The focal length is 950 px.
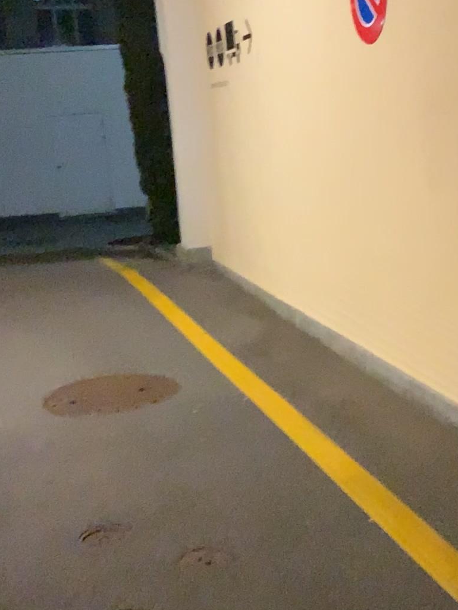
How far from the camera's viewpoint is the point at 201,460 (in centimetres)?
414

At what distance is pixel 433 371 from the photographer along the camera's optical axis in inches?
178

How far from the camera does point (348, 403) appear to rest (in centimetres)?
472

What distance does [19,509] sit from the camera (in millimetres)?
3818

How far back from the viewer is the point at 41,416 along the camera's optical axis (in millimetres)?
4965

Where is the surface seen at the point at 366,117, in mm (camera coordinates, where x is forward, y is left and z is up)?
(4948, -727, 988)

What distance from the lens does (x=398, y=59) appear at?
4.44 m

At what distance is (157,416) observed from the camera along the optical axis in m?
4.77

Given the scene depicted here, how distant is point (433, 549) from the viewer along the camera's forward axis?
3.14 meters

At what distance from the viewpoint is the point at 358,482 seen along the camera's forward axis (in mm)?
3749
